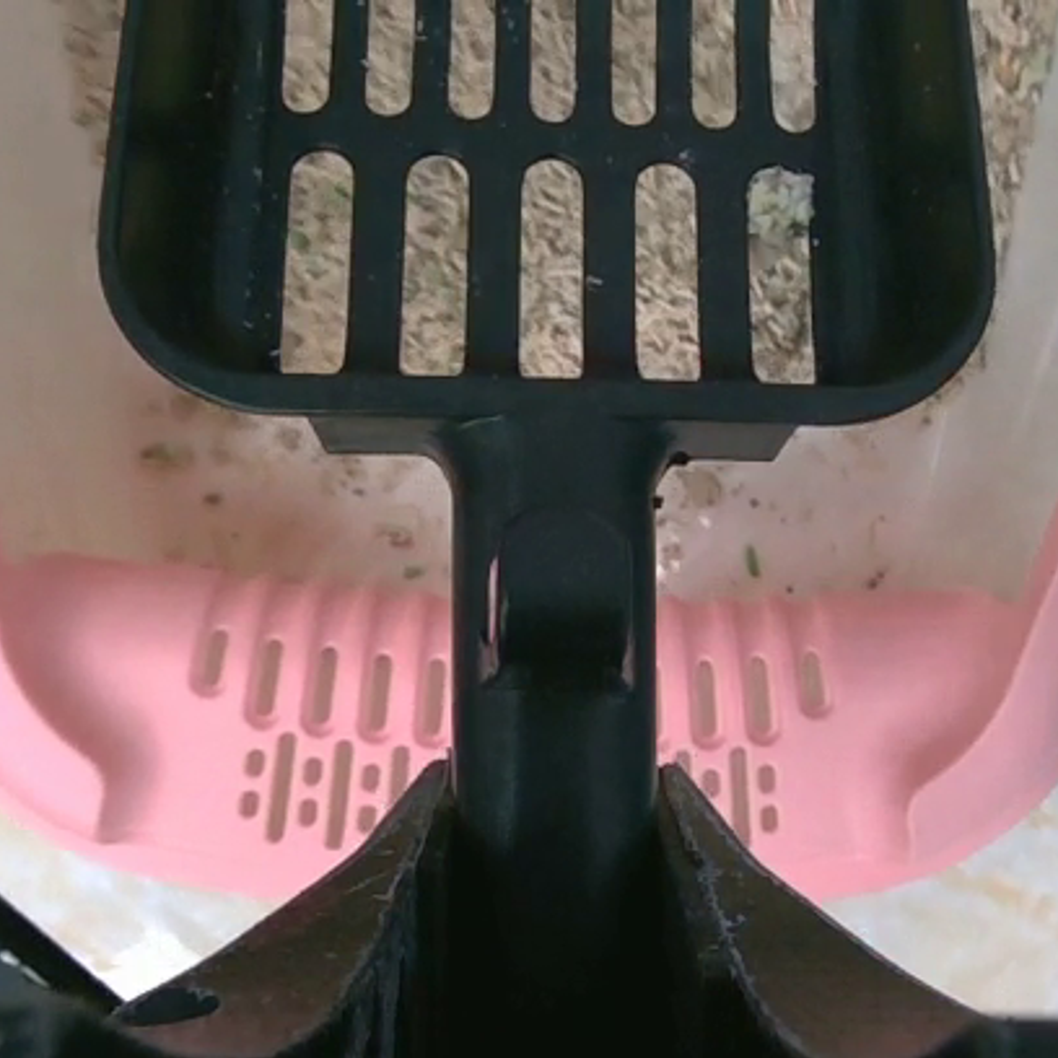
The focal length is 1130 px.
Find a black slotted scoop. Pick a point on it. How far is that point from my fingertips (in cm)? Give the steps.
Where the fingertips would meet: at (564, 785), depth: about 14.9 cm
Black slotted scoop: at (551, 447), depth: about 11.8 cm
Ahead = object depth - fingertip depth = 11.8 - 14.9 = -3.1 cm
Right of the fingertips: about -0.1 cm
Down from the fingertips: about -4.0 cm
Straight-line distance = sqrt(ahead^2 + right^2 + down^2) = sqrt((-3.1)^2 + (-0.1)^2 + (-4.0)^2) = 5.1 cm
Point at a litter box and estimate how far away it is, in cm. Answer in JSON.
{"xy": [154, 582], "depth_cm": 24.6}
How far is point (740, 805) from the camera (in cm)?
25.5
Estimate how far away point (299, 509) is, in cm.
31.6
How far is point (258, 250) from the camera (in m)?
0.133
